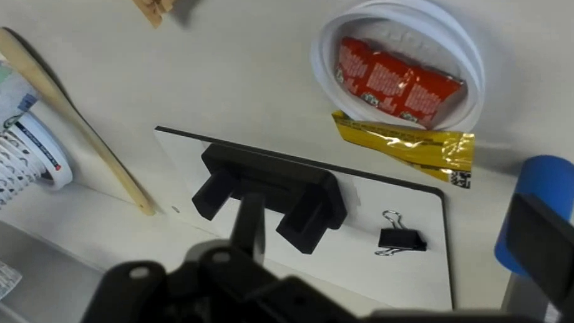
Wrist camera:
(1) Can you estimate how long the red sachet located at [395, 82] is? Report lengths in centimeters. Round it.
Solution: 7 centimeters.
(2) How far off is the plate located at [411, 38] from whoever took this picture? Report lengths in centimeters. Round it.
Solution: 23 centimeters.
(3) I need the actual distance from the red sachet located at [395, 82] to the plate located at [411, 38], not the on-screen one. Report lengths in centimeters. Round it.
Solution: 3 centimeters.
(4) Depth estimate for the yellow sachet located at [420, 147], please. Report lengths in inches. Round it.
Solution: 10 inches.
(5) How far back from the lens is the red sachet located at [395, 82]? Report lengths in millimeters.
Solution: 243 millimeters.
